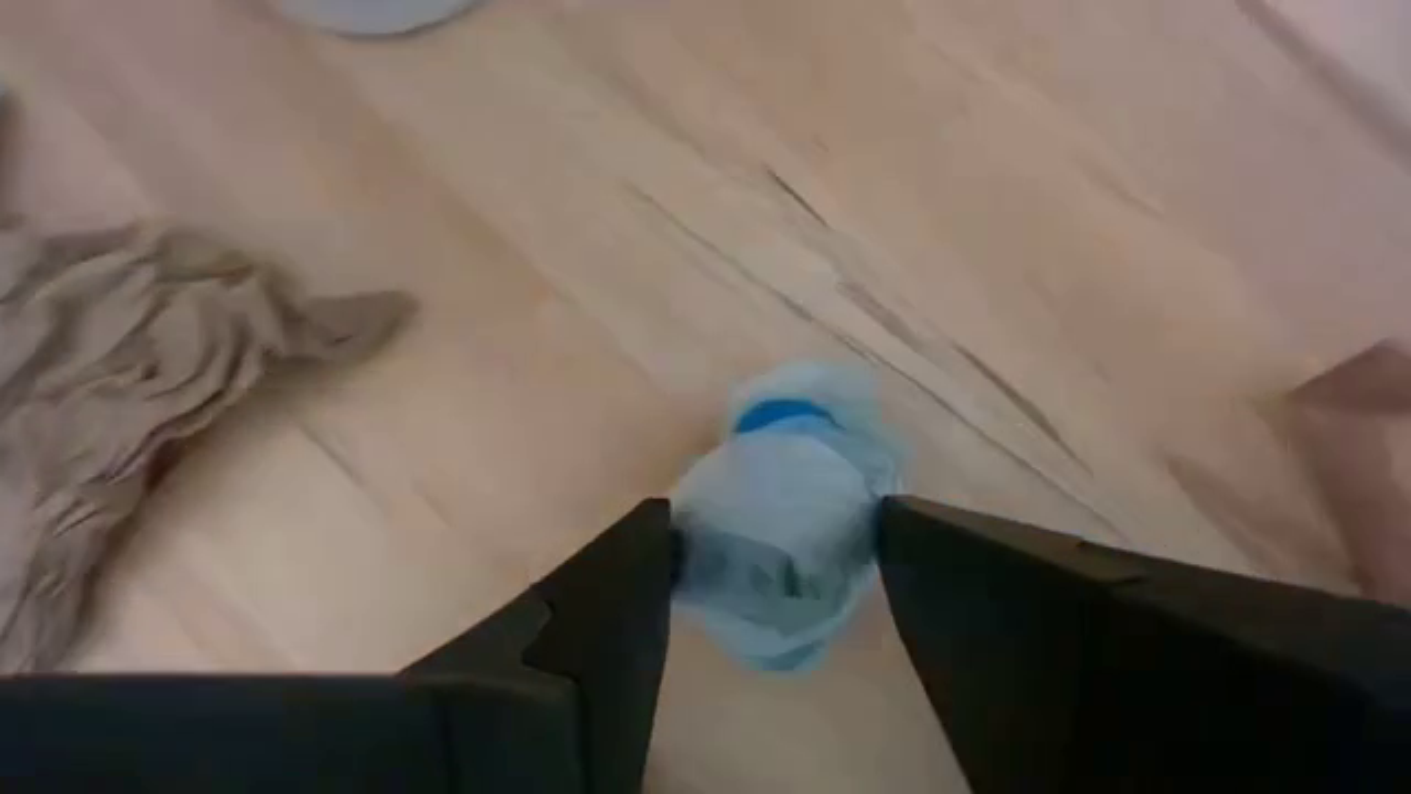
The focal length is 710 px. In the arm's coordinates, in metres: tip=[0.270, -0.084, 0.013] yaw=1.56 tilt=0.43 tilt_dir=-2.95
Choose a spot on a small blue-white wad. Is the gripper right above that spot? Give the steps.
Small blue-white wad: pixel (761, 596)
Spot straight below the gripper: (778, 523)
Offset right in the picture ~ -0.003 m
Offset up in the picture ~ -0.011 m
Picture right, in the arm's axes = (cos(yaw), sin(yaw)) = (cos(1.56), sin(1.56)) = (0.011, 1.000)
Picture up, in the arm's axes = (-sin(yaw), cos(yaw)) = (-1.000, 0.011)
Move = offset right * picture right + offset up * picture up = -0.003 * (0.011, 1.000) + (-0.011) * (-1.000, 0.011) = (0.011, -0.003) m
Target = tip + move = (0.270, -0.084) + (0.011, -0.003) = (0.281, -0.087) m
Length of the move = sqrt(0.011**2 + (-0.003)**2) = 0.011 m
Lined up (within 0.02 m)? 0.011 < 0.02, so yes
